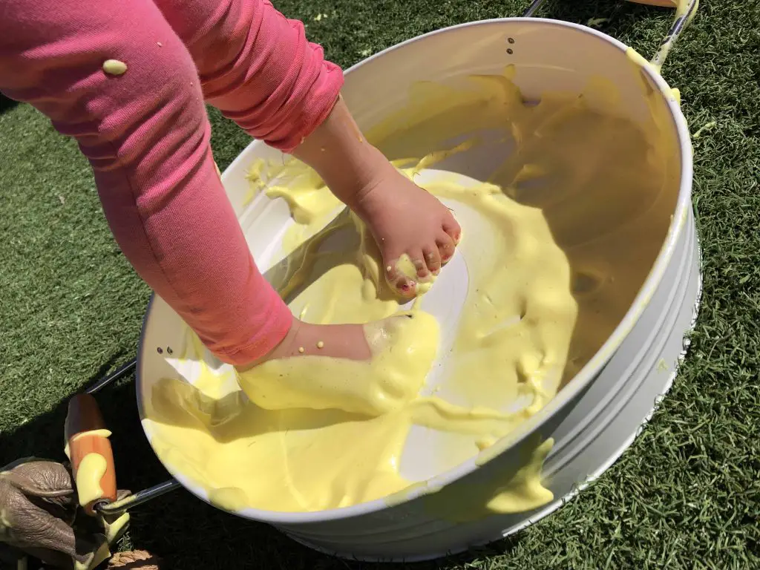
**How long is the orange toy handle located at <90, 453>?**
~11.0 cm

**How far is the orange toy handle located at <90, 453> from where the picture was taken?**
~82.9 cm

**Guess how far the tub rim located at <565, 390> is from the lens.**
~67.3 cm

